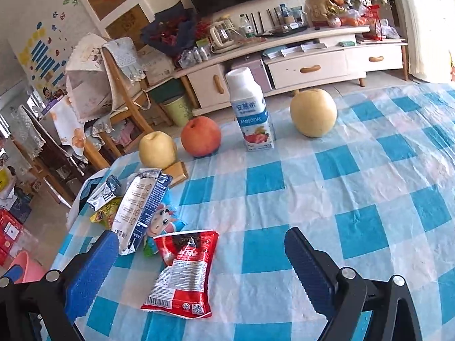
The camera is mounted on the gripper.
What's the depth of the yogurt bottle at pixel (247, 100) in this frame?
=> Approximately 0.281 m.
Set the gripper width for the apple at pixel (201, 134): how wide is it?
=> Approximately 0.075 m.
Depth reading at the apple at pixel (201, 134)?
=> Approximately 0.362 m.
